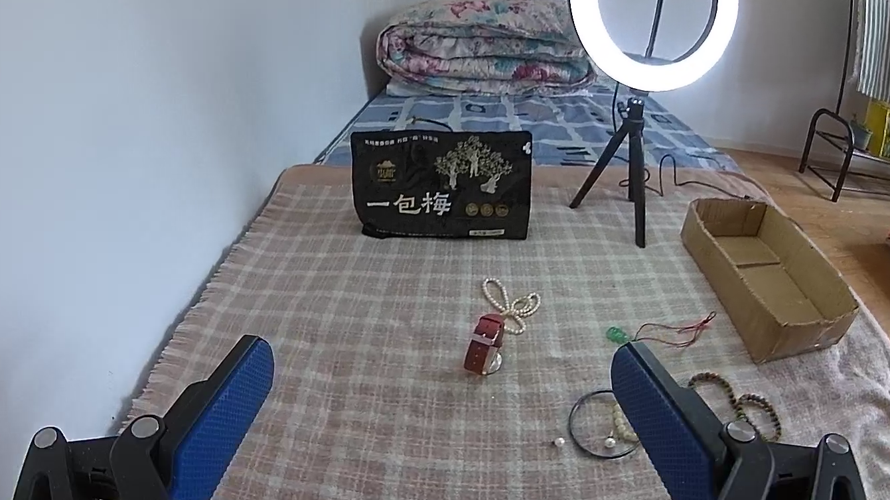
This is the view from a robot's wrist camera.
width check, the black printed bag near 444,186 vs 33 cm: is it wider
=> no
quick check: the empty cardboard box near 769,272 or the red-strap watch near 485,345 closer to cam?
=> The nearer one is the red-strap watch.
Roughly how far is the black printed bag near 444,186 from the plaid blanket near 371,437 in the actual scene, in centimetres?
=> Straight line: 33.0 cm.
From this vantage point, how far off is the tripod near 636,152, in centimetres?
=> 51.7 cm, roughly.
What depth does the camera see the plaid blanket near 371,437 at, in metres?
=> About 0.309 m.
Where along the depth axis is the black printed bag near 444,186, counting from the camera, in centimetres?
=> It's about 53.5 cm away.
